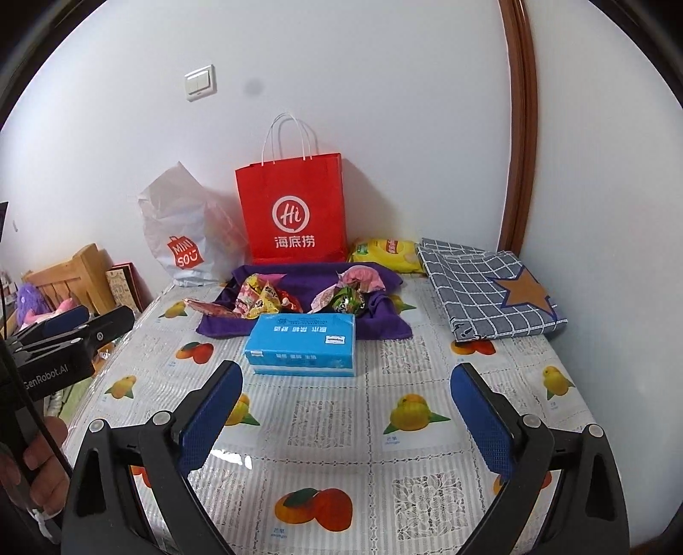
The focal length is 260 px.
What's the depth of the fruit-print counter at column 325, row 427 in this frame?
29.7 cm

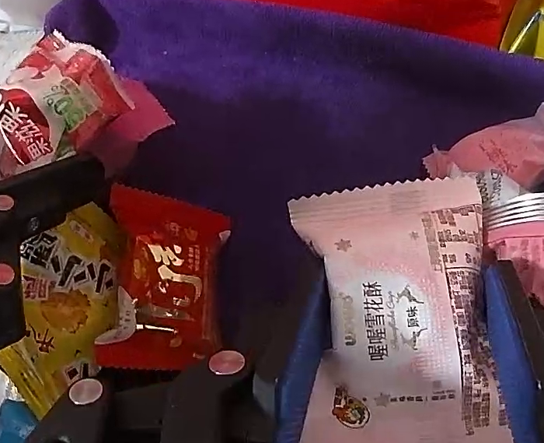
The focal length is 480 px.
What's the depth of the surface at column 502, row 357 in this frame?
8.6 cm

